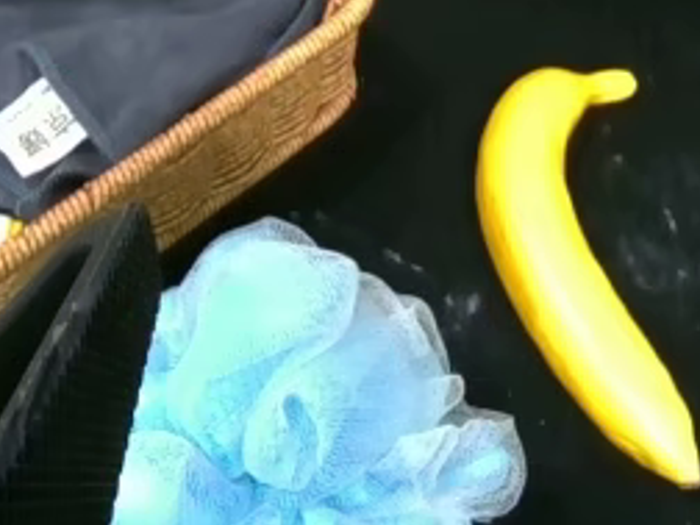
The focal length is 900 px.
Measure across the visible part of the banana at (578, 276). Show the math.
Actual size ≈ 15.4 cm
Edges: (543, 70), (606, 434)
Size in the image = √((606 − 543)² + (434 − 70)²) = 369 px
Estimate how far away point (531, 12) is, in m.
0.433
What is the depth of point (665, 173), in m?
0.405
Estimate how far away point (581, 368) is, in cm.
33.4
